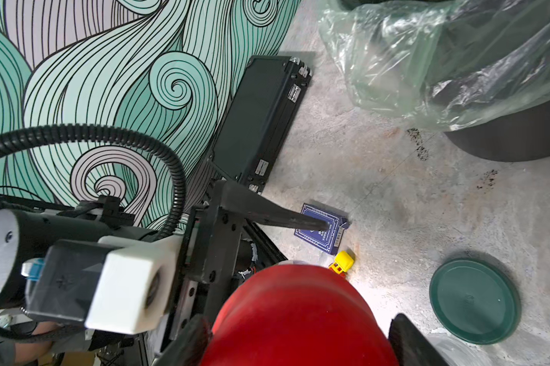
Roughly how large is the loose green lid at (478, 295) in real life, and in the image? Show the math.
True size ≈ 8.2 cm
Opposite edges: (450, 332), (499, 269)
Size in pixels = √((499 - 450)² + (332 - 269)²) = 80 px
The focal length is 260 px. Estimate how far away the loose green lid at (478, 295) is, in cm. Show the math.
Distance = focal length × true size / size in pixels = 260 × 8.2 / 80 = 26.6 cm
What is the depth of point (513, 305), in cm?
25.6
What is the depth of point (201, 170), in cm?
76.6
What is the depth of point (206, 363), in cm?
7.6
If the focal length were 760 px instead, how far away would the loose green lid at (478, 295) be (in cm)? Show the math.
Distance = focal length × true size / size in pixels = 760 × 8.2 / 80 = 77.9 cm
